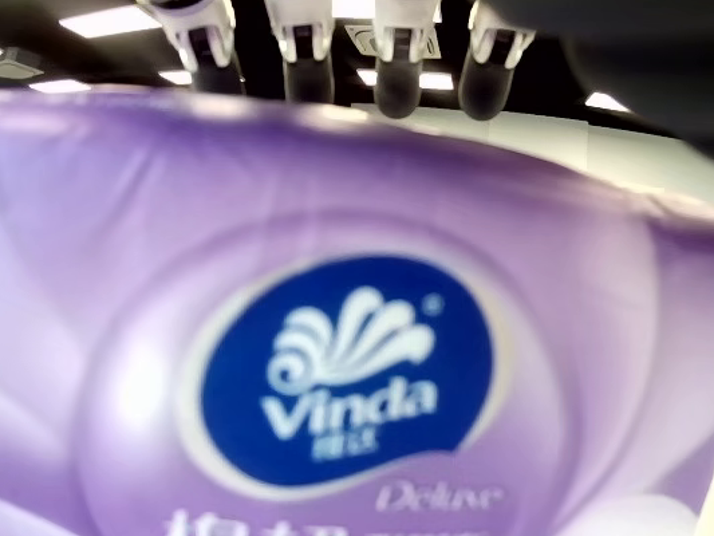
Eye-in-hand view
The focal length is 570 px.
Q1. From where this photo was taken, how far away is the surface at (133, 182)?
A1. 0.046 m

Q2. From where this photo was taken, how far away is the purple Vinda pack at (359, 387)?
A2. 0.051 m

Q3. From where this photo was taken, how far away is the surface at (551, 366)?
A3. 0.054 m

Q4. From where this photo was taken, how far away is the surface at (94, 374)?
A4. 0.047 m

Q5. From where this photo was taken, how far away is the surface at (338, 473)?
A5. 0.052 m

